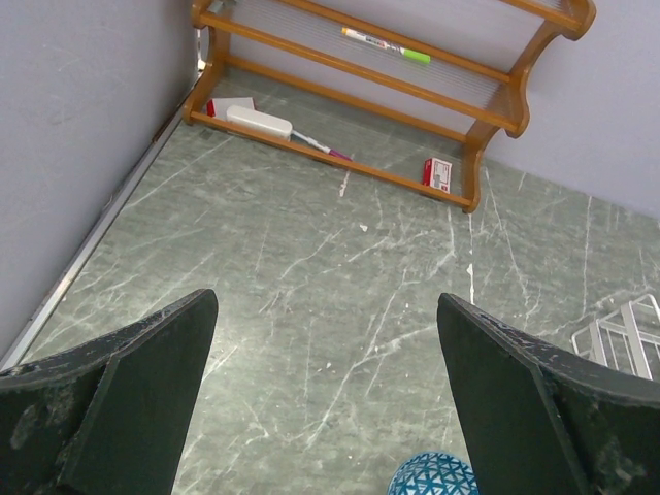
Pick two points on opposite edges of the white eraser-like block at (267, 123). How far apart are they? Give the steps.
True span ≈ 10.1 cm
Edge pixels: (227, 111), (290, 131)
Span in the image = √((290 - 227)² + (131 - 111)²) = 66 px
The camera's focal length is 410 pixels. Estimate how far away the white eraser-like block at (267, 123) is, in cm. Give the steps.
Distance from the camera = focal length × true span / span in the image = 410 × 10.1 / 66 = 62.7 cm
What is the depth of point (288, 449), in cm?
42.2
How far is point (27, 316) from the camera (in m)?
0.436
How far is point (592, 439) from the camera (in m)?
0.060
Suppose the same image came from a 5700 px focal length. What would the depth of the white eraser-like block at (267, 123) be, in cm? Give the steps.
Distance from the camera = focal length × true span / span in the image = 5700 × 10.1 / 66 = 872.3 cm
